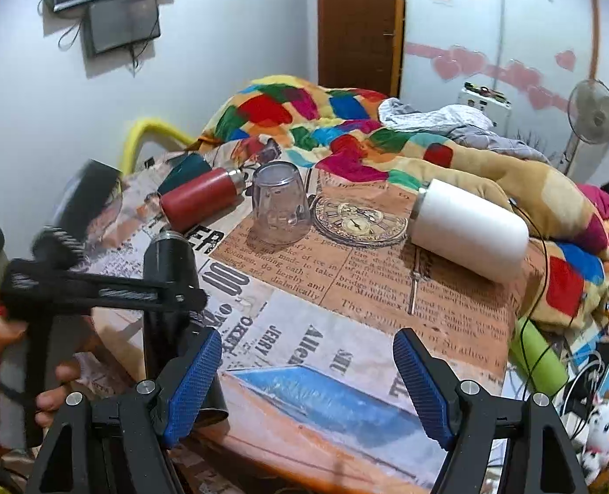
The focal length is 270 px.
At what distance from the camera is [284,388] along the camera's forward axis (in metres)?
0.21

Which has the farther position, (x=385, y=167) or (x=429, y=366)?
(x=385, y=167)

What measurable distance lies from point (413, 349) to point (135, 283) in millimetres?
166

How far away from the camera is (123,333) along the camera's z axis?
253 mm

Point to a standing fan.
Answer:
(592, 111)

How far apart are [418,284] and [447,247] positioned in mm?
53

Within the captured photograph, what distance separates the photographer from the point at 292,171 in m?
0.30

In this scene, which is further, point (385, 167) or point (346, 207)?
point (385, 167)

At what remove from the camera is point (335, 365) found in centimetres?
22.6

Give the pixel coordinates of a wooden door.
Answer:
(359, 30)

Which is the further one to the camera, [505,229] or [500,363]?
[505,229]

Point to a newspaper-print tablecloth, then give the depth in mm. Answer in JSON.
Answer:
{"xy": [357, 280], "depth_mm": 291}

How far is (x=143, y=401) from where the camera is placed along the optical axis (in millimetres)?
61

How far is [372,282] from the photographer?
289 mm

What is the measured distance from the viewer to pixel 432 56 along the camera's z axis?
145.4 cm

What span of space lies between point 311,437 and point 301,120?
84.3 centimetres

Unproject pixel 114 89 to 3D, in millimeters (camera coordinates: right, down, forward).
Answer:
(-910, -781, 908)

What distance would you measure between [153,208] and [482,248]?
64.4 cm

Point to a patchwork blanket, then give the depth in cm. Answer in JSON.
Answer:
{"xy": [313, 109], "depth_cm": 87.3}

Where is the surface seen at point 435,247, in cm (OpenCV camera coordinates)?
(14.7, -0.1, 28.2)

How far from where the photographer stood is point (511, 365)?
1.145 feet
